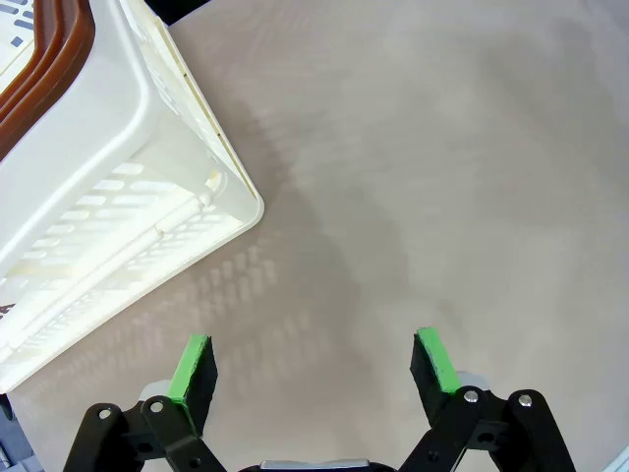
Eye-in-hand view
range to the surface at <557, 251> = 9.2 in.
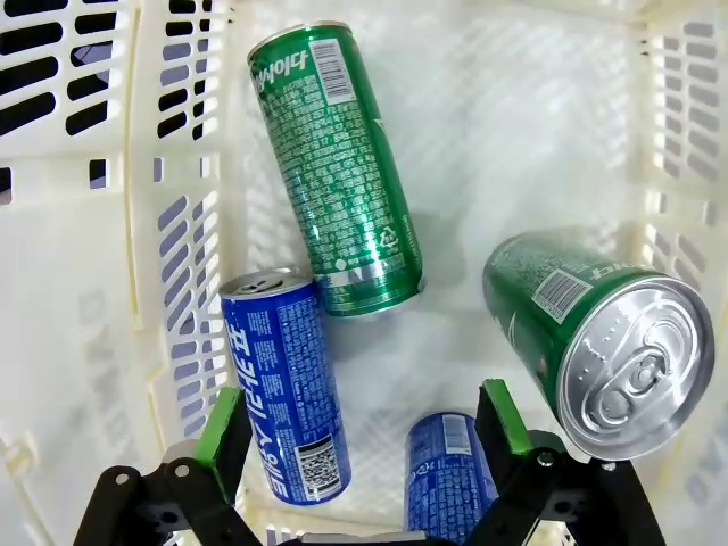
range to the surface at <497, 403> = 4.7 in.
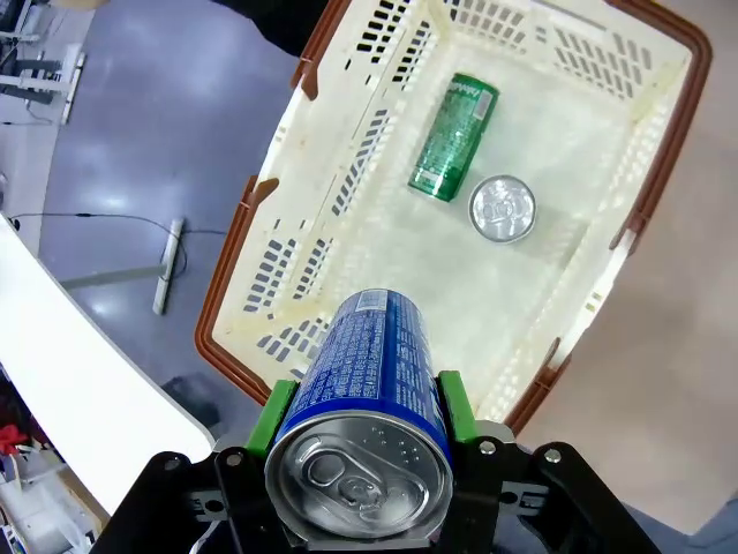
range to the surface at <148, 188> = 72.7 in.
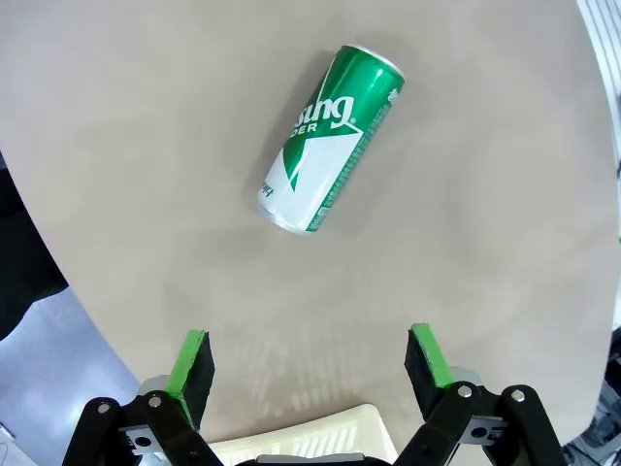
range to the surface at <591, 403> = 16.8 in.
